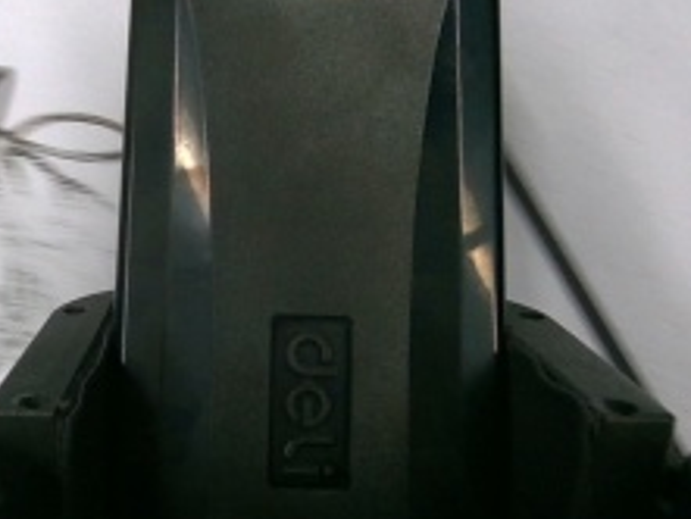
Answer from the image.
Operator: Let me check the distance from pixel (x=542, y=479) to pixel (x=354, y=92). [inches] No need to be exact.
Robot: Approximately 2 inches.
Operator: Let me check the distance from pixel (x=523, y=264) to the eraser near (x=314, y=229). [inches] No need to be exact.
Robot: Approximately 2 inches.
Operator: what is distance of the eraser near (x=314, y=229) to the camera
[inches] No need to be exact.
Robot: The camera is 3 inches from the eraser near (x=314, y=229).
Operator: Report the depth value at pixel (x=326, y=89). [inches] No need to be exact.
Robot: About 3 inches.
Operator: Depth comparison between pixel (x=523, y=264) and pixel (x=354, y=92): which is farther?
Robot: My answer is pixel (x=523, y=264).
